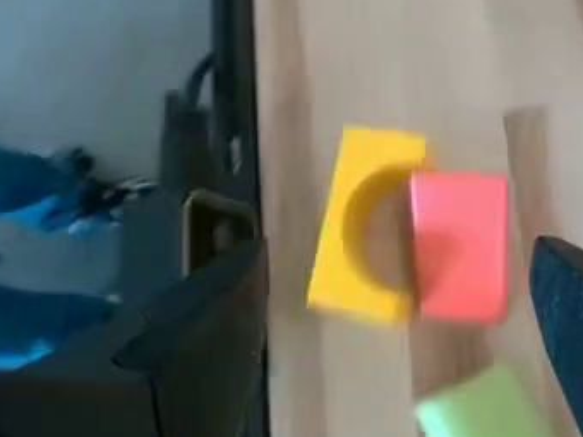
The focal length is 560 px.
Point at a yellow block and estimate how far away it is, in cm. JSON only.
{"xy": [383, 155], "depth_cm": 18.4}
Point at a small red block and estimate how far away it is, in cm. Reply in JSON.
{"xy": [458, 199], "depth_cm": 17.1}
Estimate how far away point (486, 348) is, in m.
0.189
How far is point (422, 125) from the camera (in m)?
0.215
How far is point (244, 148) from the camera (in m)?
0.234
